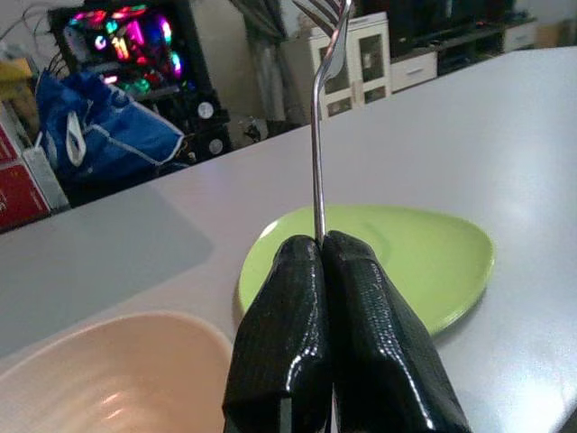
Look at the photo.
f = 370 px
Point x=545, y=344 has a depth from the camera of 240 millimeters.
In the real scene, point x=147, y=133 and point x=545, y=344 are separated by 800 millimeters, point to point.
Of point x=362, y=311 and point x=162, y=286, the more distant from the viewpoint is point x=162, y=286.
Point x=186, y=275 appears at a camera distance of 381 millimeters.
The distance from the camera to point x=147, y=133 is 811 millimeters.
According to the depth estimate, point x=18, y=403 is 208 millimeters from the camera.
